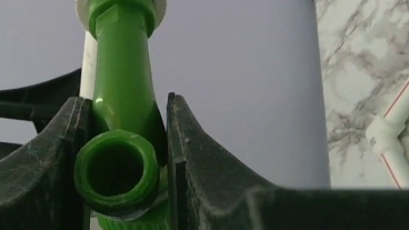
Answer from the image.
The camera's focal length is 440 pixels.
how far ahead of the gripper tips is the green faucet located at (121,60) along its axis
0.008 m more.

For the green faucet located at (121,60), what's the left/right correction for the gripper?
Approximately 0.002 m left.

